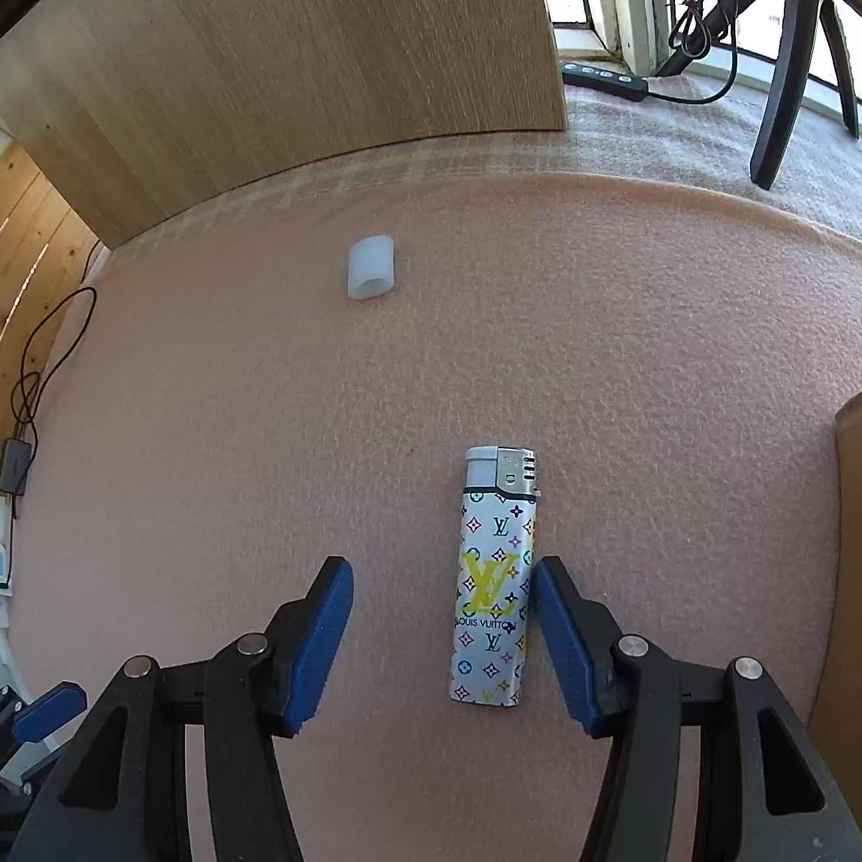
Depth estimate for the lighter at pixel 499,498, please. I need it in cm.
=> Its depth is about 12.3 cm.
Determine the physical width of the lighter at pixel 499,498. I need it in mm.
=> I'd say 21 mm.
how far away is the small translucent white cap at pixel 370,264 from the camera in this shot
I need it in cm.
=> Roughly 16.5 cm.
